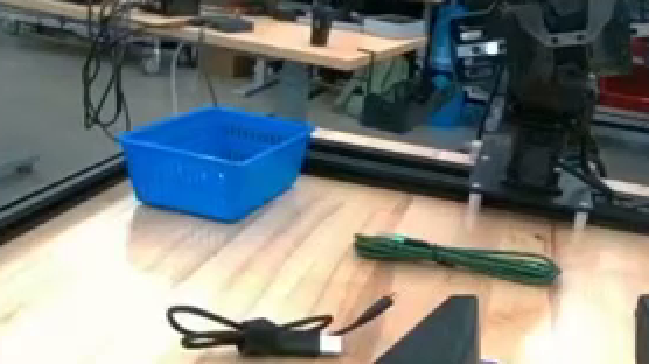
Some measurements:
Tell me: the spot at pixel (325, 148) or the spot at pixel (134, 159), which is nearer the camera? spot at pixel (134, 159)
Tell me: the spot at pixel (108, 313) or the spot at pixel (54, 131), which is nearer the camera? spot at pixel (108, 313)
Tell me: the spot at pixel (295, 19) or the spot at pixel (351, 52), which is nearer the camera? spot at pixel (351, 52)
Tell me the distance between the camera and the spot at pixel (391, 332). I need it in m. 0.499
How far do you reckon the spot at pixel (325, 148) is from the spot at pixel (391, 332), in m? 0.357
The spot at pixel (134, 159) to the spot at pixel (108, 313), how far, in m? 0.183
